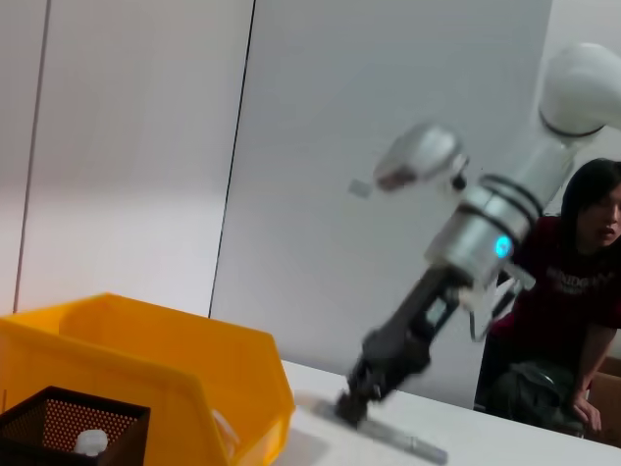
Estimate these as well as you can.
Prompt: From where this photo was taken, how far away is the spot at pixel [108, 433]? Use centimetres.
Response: 38.5

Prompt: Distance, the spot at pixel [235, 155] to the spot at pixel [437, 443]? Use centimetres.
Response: 47.3

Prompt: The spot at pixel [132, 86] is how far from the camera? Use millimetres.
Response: 605

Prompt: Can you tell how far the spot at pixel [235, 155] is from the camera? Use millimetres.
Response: 872

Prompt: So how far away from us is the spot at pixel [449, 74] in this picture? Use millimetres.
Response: 799

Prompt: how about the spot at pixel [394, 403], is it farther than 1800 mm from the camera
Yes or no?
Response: No.

